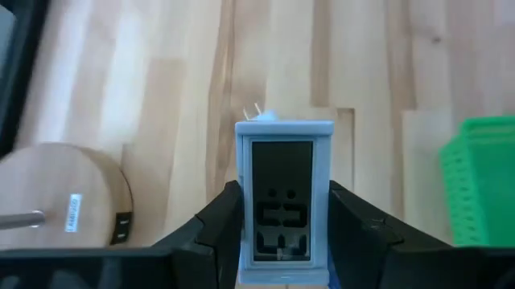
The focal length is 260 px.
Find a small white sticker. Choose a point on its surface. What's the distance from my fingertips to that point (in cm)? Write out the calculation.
Where the fingertips would meet: at (284, 192), depth ≈ 11.0 cm
Small white sticker: at (72, 212), depth ≈ 22.7 cm
Forward = object depth - fingertip depth = 22.7 - 11.0 = 11.7 cm
Right of the fingertips ≈ -17.4 cm
Down from the fingertips ≈ 3.8 cm
Straight-line distance = √(forward² + right² + down²) = √(11.7² + (-17.4)² + 3.8²) = 21.3 cm
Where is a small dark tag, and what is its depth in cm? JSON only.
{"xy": [121, 227], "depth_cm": 23.6}
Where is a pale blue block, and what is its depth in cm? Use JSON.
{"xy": [283, 204], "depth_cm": 9.5}
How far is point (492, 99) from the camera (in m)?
0.233
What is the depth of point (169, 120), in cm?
26.8
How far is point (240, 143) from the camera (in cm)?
9.3
